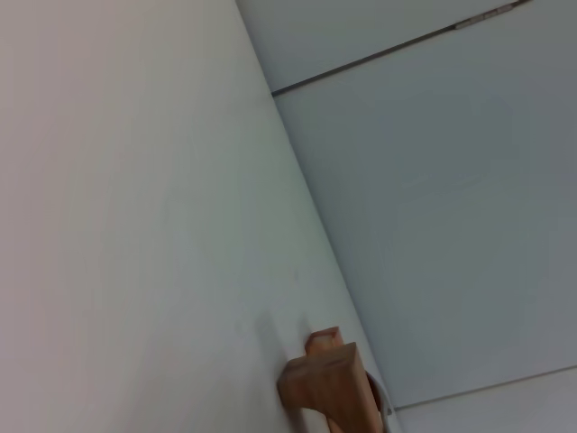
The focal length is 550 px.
1. is the camera less than 500 mm away from the point at [201, 82]
Yes
2. Compare the point at [32, 391] with the point at [55, 120]: which one is closer to the camera?
The point at [32, 391]
3. Which one's nearer, the point at [226, 119] or the point at [78, 290]?
The point at [78, 290]
4. Estimate the camera's range to the point at [517, 32]. Roughly is fine.
453 mm
